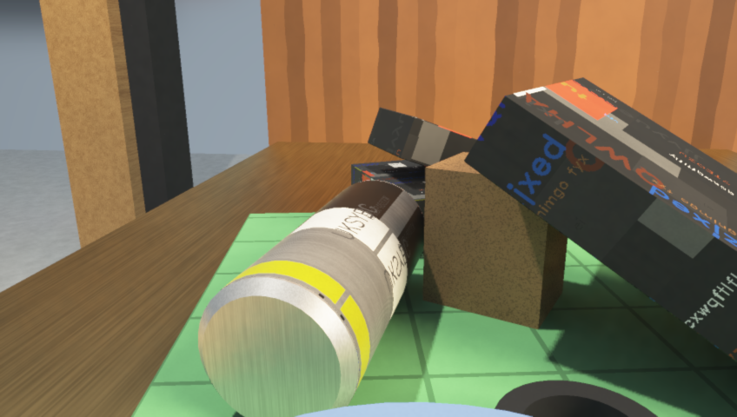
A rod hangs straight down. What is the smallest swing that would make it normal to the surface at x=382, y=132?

69 deg

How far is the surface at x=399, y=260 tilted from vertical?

19 deg

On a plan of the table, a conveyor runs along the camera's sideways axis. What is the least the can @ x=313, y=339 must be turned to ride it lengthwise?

75 deg

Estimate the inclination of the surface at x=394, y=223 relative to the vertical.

44 deg

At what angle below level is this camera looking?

16 deg

